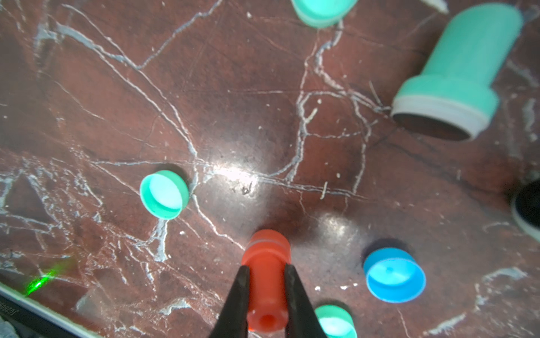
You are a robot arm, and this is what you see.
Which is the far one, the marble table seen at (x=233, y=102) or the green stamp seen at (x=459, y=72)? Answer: the marble table
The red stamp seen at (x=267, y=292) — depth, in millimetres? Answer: 77 mm
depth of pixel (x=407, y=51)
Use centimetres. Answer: 7.4 cm
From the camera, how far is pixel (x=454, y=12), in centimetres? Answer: 6.8 cm
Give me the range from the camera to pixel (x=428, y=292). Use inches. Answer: 4.0 in
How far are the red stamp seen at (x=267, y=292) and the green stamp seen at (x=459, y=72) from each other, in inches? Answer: 3.8 in
